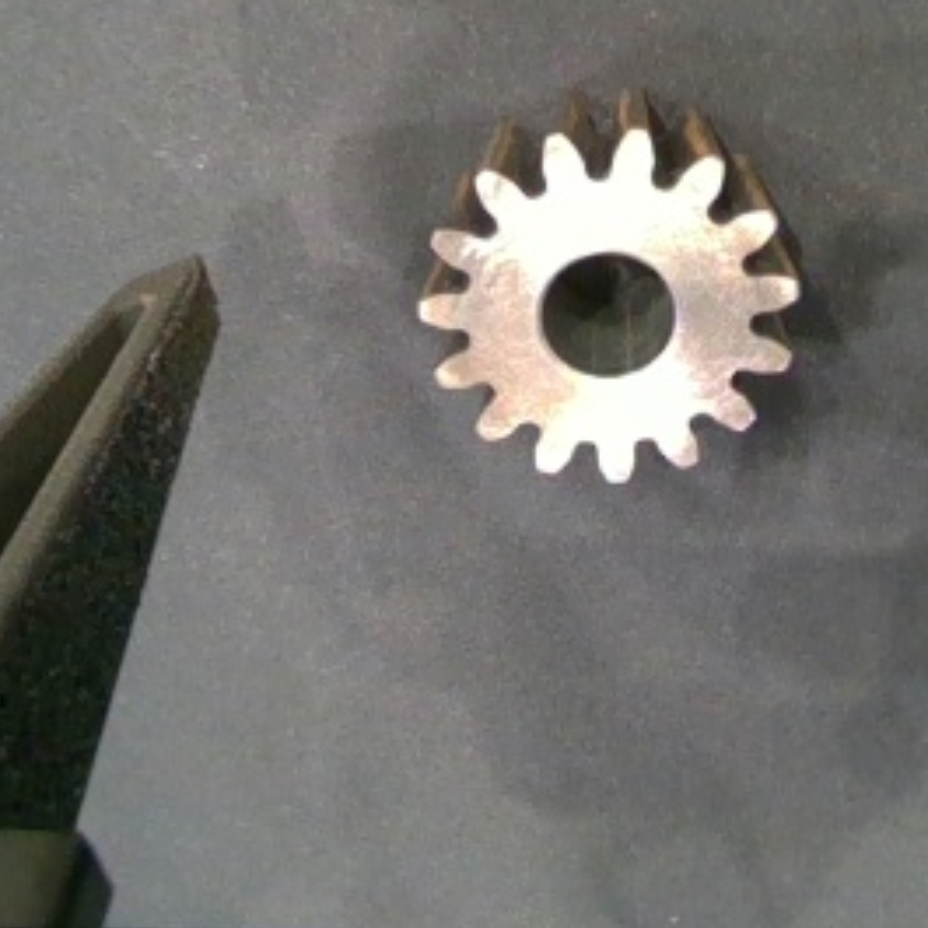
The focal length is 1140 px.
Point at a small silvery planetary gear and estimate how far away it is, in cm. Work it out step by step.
Pixel: (614, 285)
Endpoints: (529, 421), (714, 136)
Size in pixels = sqrt((714 - 529)^2 + (421 - 136)^2) = 340 px
Real size: about 3.9 cm
Distance from the camera = focal length * real size / size in pixels = 1140 * 3.9 / 340 = 13.1 cm
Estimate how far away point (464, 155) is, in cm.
14.4
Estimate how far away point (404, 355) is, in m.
0.16
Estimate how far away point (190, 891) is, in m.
0.20
